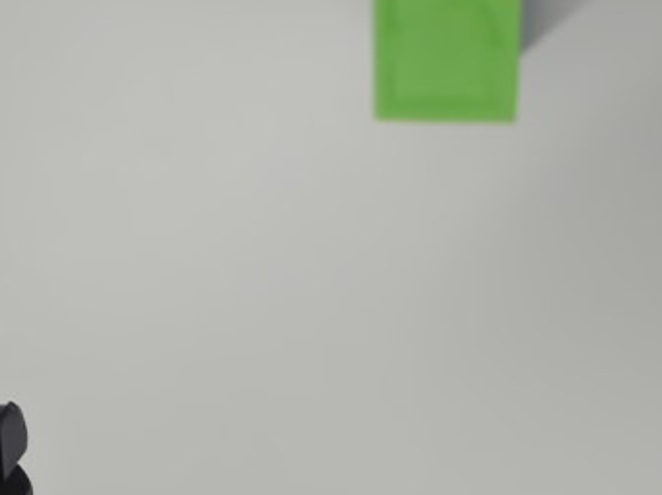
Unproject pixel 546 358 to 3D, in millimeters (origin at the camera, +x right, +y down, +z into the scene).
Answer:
(112, 58, 508)

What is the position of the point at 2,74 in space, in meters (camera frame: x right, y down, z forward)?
(-0.154, -0.082, 0.481)

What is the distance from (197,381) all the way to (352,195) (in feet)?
0.43

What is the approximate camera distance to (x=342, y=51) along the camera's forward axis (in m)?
0.46

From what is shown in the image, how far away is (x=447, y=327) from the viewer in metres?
0.51

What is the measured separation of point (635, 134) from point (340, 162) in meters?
0.14

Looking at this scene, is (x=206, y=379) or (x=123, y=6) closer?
(x=123, y=6)

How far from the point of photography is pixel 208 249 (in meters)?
0.50

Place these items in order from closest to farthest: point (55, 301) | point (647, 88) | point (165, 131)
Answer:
point (647, 88)
point (165, 131)
point (55, 301)

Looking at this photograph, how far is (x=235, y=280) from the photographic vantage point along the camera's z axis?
20.03 inches

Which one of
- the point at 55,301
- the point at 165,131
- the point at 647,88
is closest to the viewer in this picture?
the point at 647,88

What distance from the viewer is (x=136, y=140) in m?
0.49

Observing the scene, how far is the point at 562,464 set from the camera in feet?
1.74

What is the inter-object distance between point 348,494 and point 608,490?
0.14 metres

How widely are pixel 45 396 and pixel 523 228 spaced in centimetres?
26.5

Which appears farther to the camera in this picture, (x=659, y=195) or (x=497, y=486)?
(x=497, y=486)

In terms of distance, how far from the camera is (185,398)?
0.54 m

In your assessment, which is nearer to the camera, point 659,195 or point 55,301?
point 659,195

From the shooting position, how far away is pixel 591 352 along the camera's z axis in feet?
1.66

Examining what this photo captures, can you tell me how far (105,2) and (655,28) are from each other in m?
0.26

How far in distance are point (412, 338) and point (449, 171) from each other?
93 mm

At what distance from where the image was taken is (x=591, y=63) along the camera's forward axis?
17.64 inches

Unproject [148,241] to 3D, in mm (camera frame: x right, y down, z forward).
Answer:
(-90, -3, 506)
